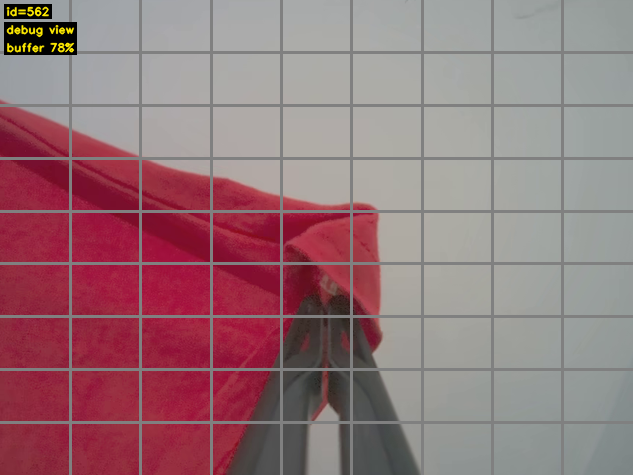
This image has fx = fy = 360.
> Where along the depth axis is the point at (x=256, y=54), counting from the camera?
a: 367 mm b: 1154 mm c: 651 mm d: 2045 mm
a
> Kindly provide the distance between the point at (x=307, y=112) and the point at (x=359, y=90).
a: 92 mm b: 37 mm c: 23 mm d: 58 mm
d
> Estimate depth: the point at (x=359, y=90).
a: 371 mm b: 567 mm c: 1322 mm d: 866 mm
a
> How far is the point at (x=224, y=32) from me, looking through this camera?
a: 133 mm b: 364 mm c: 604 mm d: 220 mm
b
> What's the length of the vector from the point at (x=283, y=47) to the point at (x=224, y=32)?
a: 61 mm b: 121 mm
a
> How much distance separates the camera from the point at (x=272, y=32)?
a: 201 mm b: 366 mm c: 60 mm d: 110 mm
b
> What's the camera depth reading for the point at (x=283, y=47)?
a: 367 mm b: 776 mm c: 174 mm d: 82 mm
a
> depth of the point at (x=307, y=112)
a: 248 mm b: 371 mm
b
